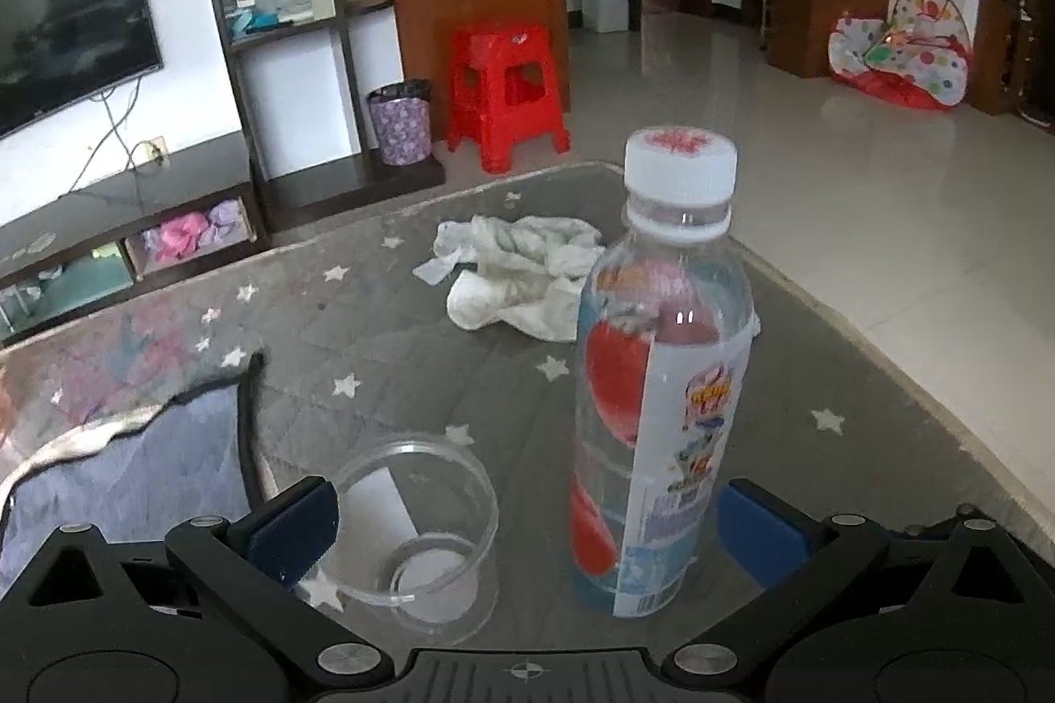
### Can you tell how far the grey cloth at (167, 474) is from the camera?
35.7 cm

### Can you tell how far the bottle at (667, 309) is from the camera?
16.9 cm

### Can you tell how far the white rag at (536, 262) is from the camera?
49.9 cm

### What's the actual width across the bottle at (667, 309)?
5.5 cm

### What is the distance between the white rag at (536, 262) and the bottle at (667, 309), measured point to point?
33.6 cm

